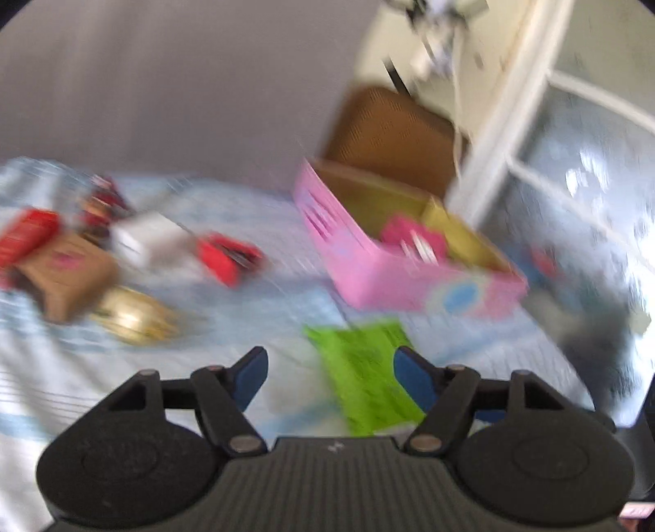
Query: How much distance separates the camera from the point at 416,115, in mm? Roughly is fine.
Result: It's about 514mm away.
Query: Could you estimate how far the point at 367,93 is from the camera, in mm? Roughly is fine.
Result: Maybe 451mm.
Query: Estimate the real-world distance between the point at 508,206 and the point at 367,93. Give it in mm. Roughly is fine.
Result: roughly 429mm
